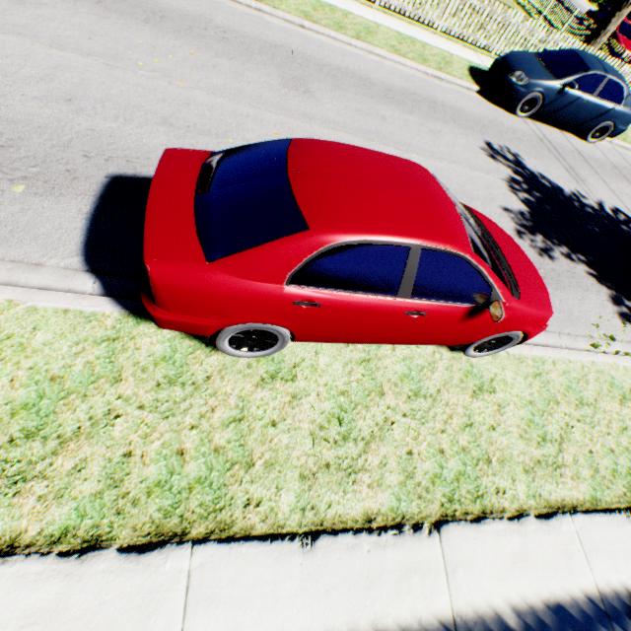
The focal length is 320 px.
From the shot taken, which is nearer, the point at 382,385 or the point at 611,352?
the point at 382,385

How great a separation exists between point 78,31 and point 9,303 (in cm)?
543

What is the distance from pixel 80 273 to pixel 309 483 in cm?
319

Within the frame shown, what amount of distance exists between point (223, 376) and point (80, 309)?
1.52m

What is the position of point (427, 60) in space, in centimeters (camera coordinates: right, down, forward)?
(337, -768, 951)

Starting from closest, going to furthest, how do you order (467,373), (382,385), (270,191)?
(270,191), (382,385), (467,373)

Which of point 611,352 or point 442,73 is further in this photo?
point 442,73

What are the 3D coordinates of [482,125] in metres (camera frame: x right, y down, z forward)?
(4.55, -5.17, 8.59)

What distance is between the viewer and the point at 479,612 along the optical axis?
2.82m

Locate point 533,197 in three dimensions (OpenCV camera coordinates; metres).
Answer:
(5.10, -2.75, 7.38)

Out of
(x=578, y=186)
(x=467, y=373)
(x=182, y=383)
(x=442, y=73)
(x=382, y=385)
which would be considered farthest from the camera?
(x=442, y=73)

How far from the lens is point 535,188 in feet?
25.1

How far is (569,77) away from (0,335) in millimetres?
13658

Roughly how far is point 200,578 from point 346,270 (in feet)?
8.59

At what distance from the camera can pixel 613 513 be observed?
3.74 metres

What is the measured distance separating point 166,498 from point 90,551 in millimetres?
549

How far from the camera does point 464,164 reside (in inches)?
282

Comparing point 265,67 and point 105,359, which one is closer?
point 105,359

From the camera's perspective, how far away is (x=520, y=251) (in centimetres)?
424

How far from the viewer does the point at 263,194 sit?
2.56 meters

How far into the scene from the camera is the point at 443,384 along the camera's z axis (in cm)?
391

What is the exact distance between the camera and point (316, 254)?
2439 millimetres

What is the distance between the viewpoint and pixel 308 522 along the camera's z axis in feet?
9.07
